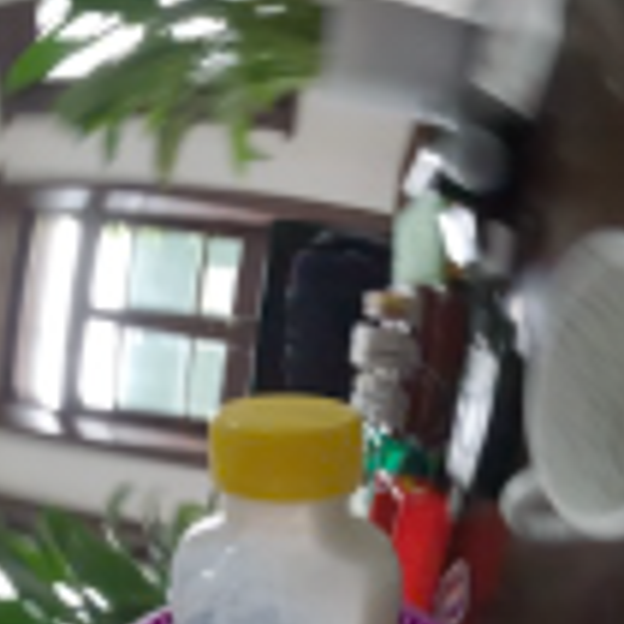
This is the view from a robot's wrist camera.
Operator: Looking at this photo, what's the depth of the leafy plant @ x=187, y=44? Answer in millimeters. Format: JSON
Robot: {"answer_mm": 546}
